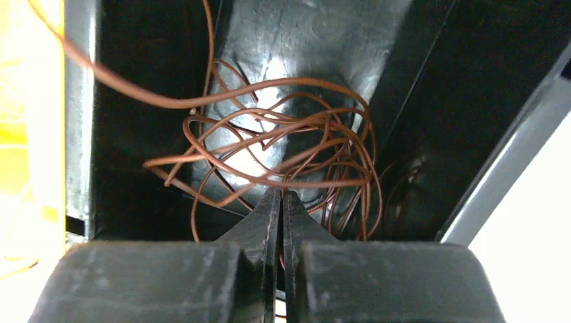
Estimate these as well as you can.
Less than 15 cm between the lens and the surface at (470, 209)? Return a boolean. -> True
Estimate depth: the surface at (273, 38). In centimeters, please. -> 14.0 cm.
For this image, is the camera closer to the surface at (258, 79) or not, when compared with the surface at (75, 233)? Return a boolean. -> False
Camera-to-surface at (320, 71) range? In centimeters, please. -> 14.4 cm.
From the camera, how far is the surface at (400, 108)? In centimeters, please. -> 14.4 cm.
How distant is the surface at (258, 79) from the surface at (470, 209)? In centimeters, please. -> 11.1 cm.
